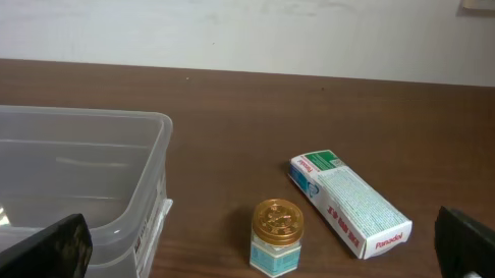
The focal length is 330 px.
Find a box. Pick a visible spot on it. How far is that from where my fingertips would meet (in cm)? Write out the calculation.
Where the fingertips would meet: at (247, 232), depth ≈ 9.5 cm
Box: at (372, 227), depth ≈ 27.3 cm
Forward = object depth - fingertip depth = 27.3 - 9.5 = 17.8 cm
Right of the fingertips ≈ 10.3 cm
Down from the fingertips ≈ 6.2 cm
Total distance = √(forward² + right² + down²) = √(17.8² + 10.3² + 6.2²) = 21.5 cm
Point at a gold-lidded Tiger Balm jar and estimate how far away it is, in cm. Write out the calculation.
Pixel: (277, 220)
Edges: (252, 236), (301, 239)
Size in pixels = √((301 - 252)² + (239 - 236)²) = 49 px
True size ≈ 3.7 cm
Depth = focal length × true size / size in pixels = 330 × 3.7 / 49 = 24.9 cm
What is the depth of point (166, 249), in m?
0.28
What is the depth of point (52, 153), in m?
0.30
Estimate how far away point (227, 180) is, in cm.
36.4
